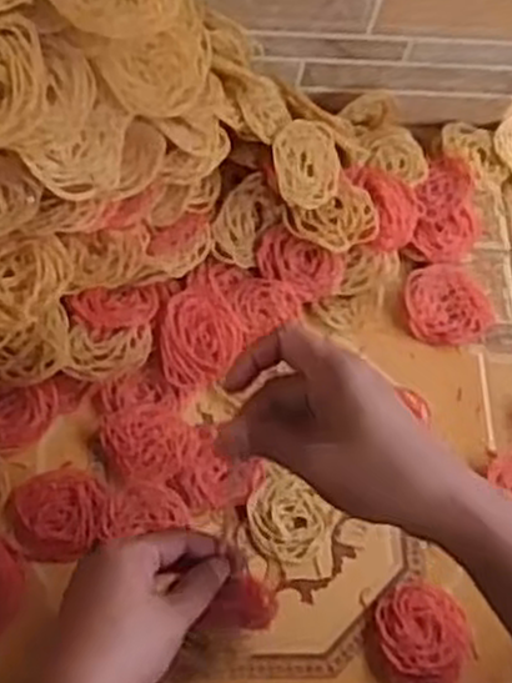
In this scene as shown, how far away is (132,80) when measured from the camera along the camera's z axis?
506mm

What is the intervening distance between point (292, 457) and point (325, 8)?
33.8cm

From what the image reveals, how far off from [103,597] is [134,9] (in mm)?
287

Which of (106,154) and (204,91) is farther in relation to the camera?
(204,91)

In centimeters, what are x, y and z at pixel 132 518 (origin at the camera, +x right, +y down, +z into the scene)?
(-7.8, 11.2, 60.6)

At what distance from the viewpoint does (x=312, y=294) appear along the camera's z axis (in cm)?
67.8

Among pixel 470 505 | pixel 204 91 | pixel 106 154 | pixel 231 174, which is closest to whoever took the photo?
pixel 470 505

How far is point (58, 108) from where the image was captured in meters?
0.478

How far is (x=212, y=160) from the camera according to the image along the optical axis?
0.610 meters

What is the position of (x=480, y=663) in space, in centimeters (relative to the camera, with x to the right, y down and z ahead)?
(13.8, 19.9, 60.0)

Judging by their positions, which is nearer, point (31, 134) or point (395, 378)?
point (31, 134)

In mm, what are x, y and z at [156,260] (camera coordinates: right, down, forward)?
(-66, -53, 645)

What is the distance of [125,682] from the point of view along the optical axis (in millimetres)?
441

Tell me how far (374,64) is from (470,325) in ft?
0.652

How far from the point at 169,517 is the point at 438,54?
37.8 cm

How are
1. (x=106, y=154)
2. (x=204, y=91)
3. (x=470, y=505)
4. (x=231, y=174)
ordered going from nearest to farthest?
(x=470, y=505) → (x=106, y=154) → (x=204, y=91) → (x=231, y=174)

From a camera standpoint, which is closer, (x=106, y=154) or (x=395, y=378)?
(x=106, y=154)

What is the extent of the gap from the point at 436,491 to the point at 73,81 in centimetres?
26.6

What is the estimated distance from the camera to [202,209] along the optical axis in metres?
0.663

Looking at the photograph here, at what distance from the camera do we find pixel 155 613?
467 millimetres

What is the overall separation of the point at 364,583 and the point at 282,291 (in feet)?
0.667

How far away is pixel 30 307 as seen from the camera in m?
0.515

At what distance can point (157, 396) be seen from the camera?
64.8 cm
